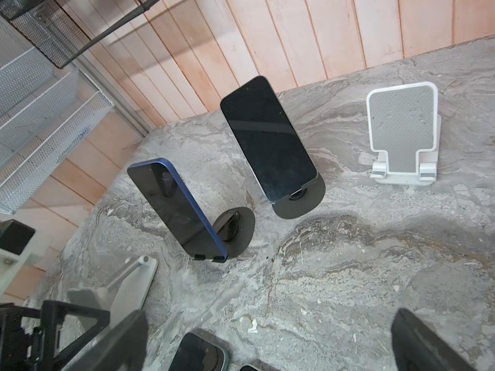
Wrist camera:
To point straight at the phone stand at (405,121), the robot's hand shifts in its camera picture up.
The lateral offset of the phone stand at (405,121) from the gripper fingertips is 14.7 centimeters right.
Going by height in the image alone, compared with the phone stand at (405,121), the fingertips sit lower.
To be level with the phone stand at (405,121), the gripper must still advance 19.9 centimeters.
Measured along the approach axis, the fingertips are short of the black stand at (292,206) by 24.2 centimeters.
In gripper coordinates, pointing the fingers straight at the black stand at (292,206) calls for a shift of 3.7 centimeters right and 10.5 centimeters down.
